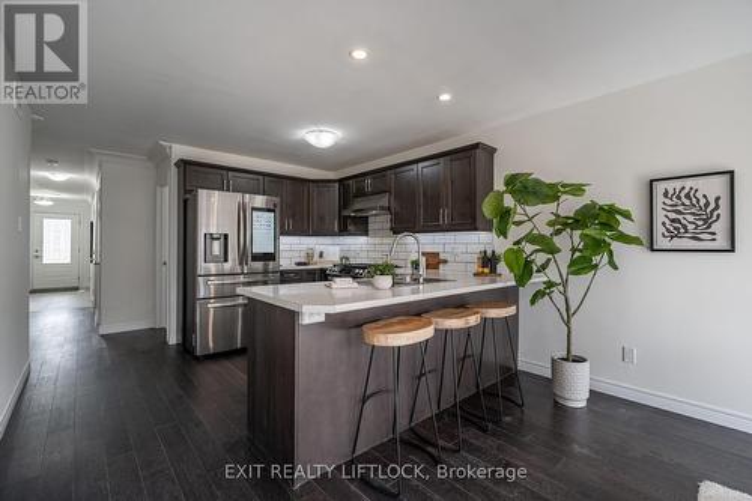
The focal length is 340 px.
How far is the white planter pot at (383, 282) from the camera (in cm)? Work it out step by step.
Endpoints: (371, 282), (393, 282)
Actual size ≈ 15.1 cm
Apparent size = 393 - 371 = 22 px
Depth = focal length * actual size / apparent size = 340 * 15.1 / 22 = 233.4 cm
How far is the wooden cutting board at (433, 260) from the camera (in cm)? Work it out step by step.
Endpoints: (424, 260), (448, 260)
Actual size ≈ 29.9 cm
Apparent size = 448 - 424 = 24 px
Depth = focal length * actual size / apparent size = 340 * 29.9 / 24 = 423.6 cm
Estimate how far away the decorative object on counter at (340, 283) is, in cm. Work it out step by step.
Endpoints: (325, 284), (358, 284)
Actual size ≈ 23.0 cm
Apparent size = 358 - 325 = 33 px
Depth = focal length * actual size / apparent size = 340 * 23.0 / 33 = 237.0 cm
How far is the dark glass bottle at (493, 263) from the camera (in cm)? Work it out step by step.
Endpoints: (494, 250), (493, 274)
Actual size ≈ 26.1 cm
Apparent size = sqrt((494 - 493)^2 + (274 - 250)^2) = 24 px
Depth = focal length * actual size / apparent size = 340 * 26.1 / 24 = 369.8 cm
